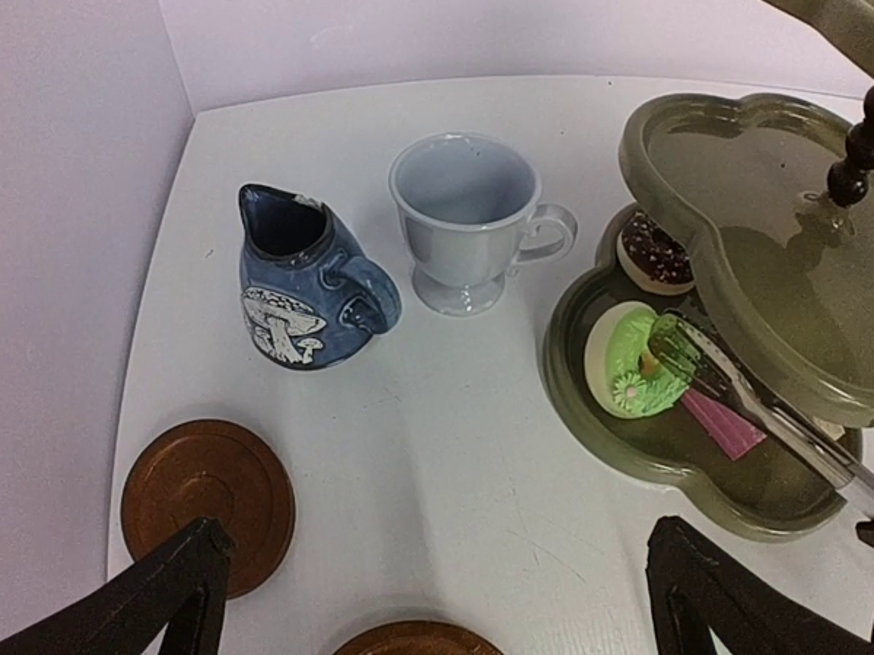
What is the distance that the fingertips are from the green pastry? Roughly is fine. Approx. 19 cm.
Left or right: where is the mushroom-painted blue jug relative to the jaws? Left.
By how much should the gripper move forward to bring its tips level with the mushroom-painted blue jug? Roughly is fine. Approx. 18 cm.
